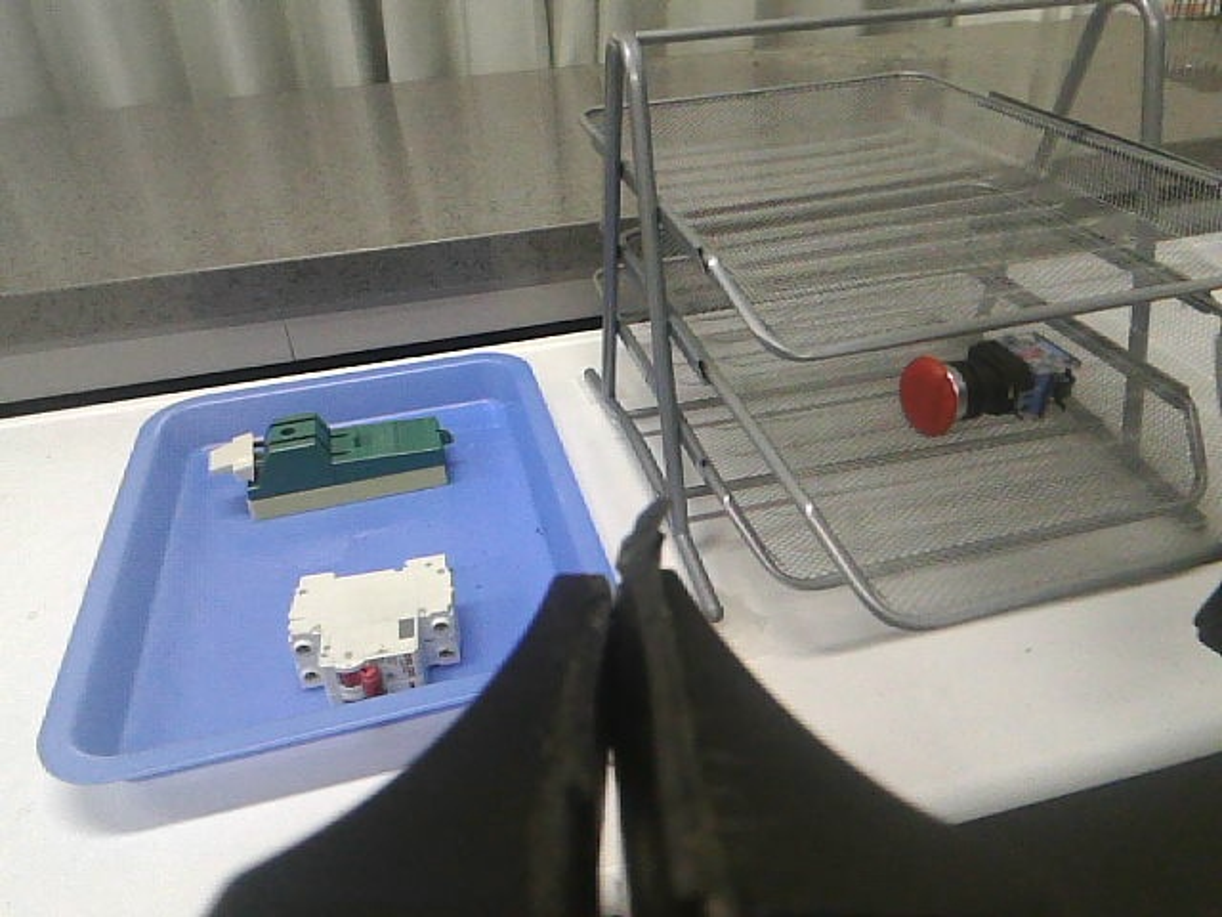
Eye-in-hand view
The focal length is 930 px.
The estimated depth of the flat blue plastic tray from the camera is 21.0 inches.
For the white boxy block at (375,623), the width is 3.0 inches.
As the crow flies, the green-topped block at (342,467) to the white boxy block at (375,623) is 6.2 inches.
Looking through the camera, the white boxy block at (375,623) is about 17.3 inches away.
